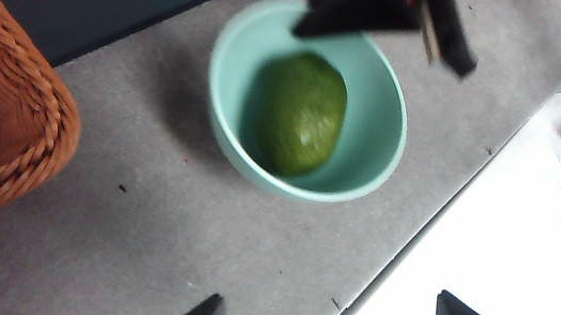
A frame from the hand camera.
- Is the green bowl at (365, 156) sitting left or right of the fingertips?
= right
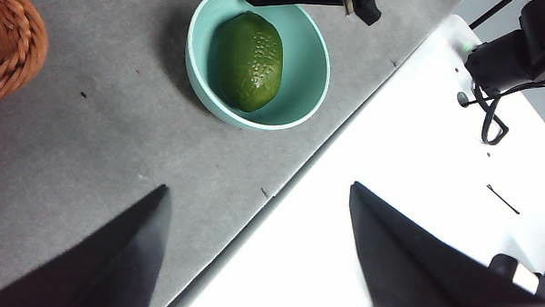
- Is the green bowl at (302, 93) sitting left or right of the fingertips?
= right
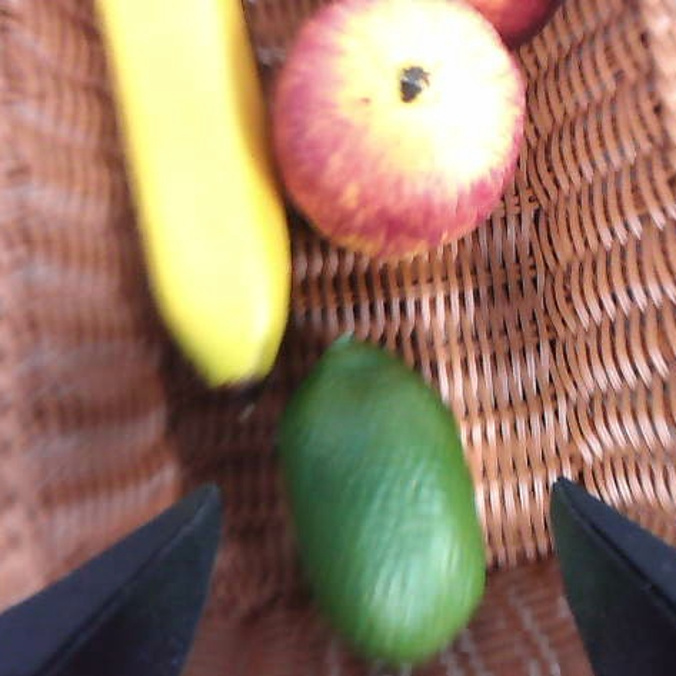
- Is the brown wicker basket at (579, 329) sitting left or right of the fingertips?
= right
